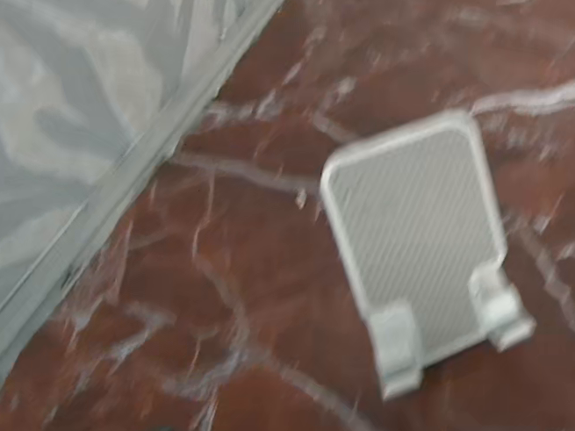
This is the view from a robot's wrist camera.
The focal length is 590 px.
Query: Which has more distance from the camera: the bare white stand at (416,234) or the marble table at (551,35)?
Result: Of the marble table at (551,35) and the bare white stand at (416,234), the one with the larger depth is the marble table.
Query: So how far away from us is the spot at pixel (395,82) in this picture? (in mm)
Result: The spot at pixel (395,82) sits 395 mm from the camera.
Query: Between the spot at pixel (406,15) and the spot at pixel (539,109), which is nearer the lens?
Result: Of the spot at pixel (539,109) and the spot at pixel (406,15), the lower depth value goes to the spot at pixel (539,109).
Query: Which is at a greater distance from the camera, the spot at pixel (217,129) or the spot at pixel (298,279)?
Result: Comparing the spot at pixel (298,279) and the spot at pixel (217,129), the more distant object is the spot at pixel (217,129).
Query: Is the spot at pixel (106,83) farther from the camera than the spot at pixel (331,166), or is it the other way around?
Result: Depth comparison of the spot at pixel (106,83) and the spot at pixel (331,166): the farther is the spot at pixel (106,83).
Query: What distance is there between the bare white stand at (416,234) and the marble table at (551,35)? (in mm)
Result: From the bare white stand at (416,234) to the marble table at (551,35) it is 228 mm.
